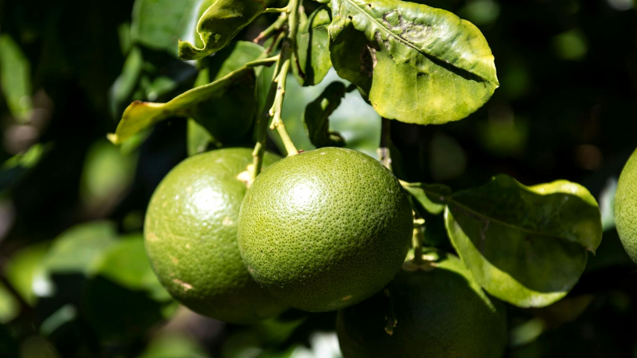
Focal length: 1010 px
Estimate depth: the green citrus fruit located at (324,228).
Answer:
19.8 in
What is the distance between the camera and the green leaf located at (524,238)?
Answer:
21.8 in
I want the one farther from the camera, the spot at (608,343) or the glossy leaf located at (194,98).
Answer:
the spot at (608,343)
